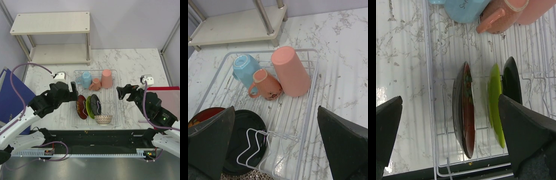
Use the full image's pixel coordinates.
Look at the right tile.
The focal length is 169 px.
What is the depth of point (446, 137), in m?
0.353
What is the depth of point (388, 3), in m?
0.340
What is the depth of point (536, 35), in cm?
41.4
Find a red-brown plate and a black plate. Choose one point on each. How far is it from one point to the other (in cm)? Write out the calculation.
Red-brown plate: at (464, 108), depth ≈ 21.8 cm
Black plate: at (512, 80), depth ≈ 25.3 cm
Offset in the image plane ≈ 8.3 cm
Depth offset = 25.3 - 21.8 = 3.5 cm
Straight-line distance = sqrt(offset in the image plane^2 + depth offset^2) = sqrt(8.3^2 + 3.5^2) = 9.0 cm
